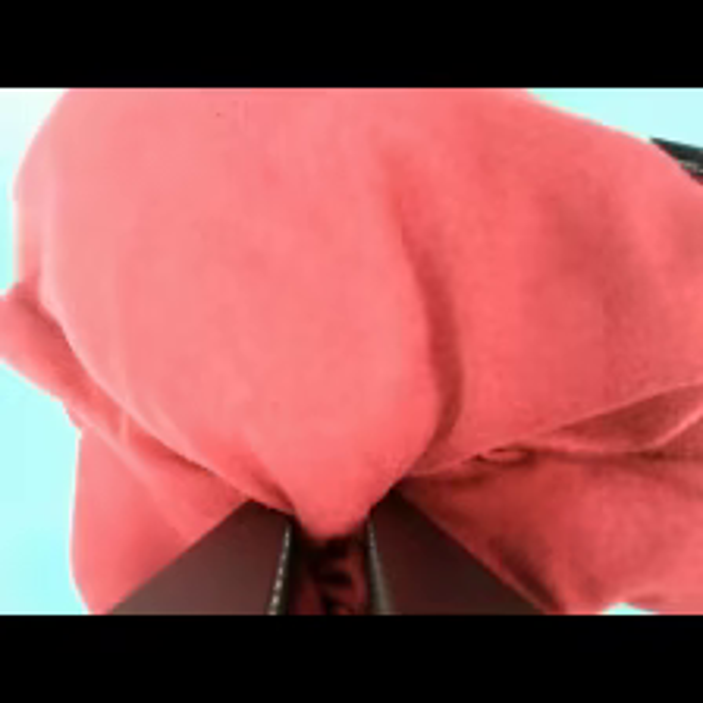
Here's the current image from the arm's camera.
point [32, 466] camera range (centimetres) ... 46.1
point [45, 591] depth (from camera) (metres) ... 0.454
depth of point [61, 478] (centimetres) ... 46.1
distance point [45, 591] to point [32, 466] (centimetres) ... 7.6
